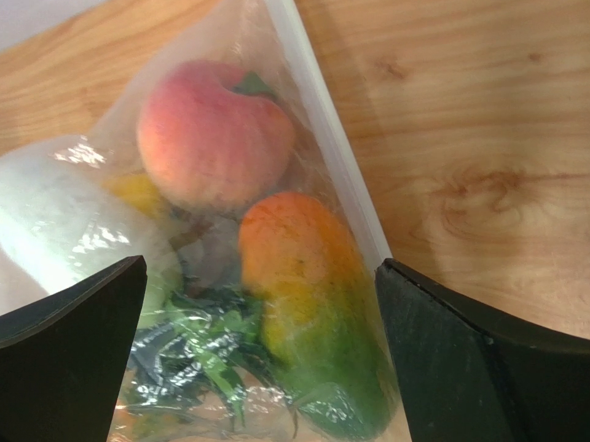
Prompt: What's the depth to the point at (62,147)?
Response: approx. 193 mm

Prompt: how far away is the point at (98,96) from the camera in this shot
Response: approx. 285 mm

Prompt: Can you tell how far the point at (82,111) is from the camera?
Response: approx. 295 mm

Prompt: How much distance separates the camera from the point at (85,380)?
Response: approx. 96 mm

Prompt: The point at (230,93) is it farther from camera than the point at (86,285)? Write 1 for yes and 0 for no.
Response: 1

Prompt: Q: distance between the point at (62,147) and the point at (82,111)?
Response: approx. 122 mm

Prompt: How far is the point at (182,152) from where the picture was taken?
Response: approx. 168 mm

